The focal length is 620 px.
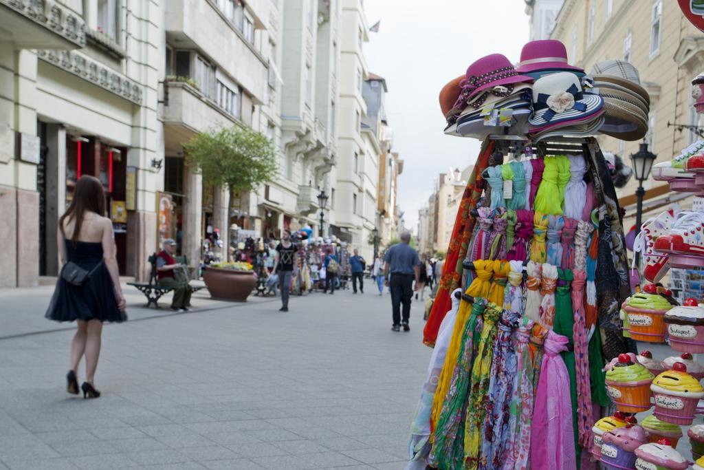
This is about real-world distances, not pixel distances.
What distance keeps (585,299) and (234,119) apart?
24562 millimetres

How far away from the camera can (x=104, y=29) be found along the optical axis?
18.2 meters

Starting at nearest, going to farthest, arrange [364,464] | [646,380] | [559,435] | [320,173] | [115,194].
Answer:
1. [646,380]
2. [559,435]
3. [364,464]
4. [115,194]
5. [320,173]

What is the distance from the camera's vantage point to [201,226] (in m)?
27.2

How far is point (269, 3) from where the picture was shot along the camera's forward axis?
3219cm

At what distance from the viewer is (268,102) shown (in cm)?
3322

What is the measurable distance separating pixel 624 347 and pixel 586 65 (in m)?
30.6

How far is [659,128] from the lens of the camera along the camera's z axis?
64.0ft

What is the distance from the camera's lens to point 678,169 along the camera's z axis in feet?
8.64

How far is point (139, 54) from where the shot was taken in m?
19.8

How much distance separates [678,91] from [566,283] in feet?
57.3

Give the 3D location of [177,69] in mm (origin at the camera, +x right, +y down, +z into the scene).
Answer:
(-6354, -5992, 22469)

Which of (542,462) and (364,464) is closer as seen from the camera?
(542,462)

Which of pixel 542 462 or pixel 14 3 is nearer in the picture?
pixel 542 462

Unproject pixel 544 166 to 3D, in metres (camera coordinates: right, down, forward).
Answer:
(0.98, -0.34, 3.13)

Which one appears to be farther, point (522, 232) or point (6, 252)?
point (6, 252)

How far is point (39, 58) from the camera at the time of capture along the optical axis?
15.3 metres

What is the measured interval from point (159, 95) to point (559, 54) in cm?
1963

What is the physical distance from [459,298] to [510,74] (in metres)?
1.19

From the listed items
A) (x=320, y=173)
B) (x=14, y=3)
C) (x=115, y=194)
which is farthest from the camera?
(x=320, y=173)

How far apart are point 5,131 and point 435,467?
46.4 ft

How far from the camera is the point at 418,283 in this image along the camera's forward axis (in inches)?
510

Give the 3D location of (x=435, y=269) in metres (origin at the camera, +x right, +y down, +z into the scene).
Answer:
(3.87, 1.59, 28.64)
